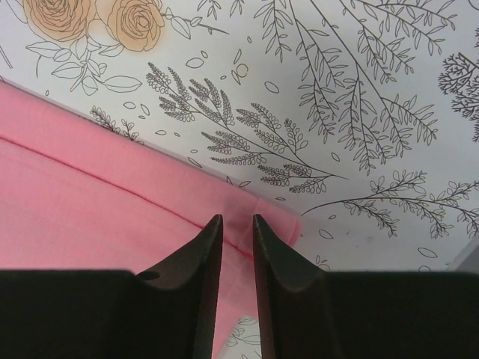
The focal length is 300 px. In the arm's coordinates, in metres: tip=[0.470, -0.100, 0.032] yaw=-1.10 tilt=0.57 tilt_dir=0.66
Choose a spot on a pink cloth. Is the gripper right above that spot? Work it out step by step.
Pink cloth: pixel (92, 200)
Going straight down, the gripper lands at: (240, 210)
Offset right in the picture ≈ -0.087 m
Offset up in the picture ≈ 0.002 m
Picture right, in the arm's axes = (cos(yaw), sin(yaw)) = (cos(-1.10), sin(-1.10)) = (0.454, -0.891)
Picture up, in the arm's axes = (-sin(yaw), cos(yaw)) = (0.891, 0.454)
Move = offset right · picture right + offset up · picture up = -0.087 · (0.454, -0.891) + 0.002 · (0.891, 0.454) = (-0.038, 0.078) m
New position = tip + move = (0.470, -0.100) + (-0.038, 0.078) = (0.432, -0.022) m
Length of the move = √((-0.038)² + 0.078²) = 0.087 m
Lined up (within 0.02 m)? 0.087 ≥ 0.02, so no
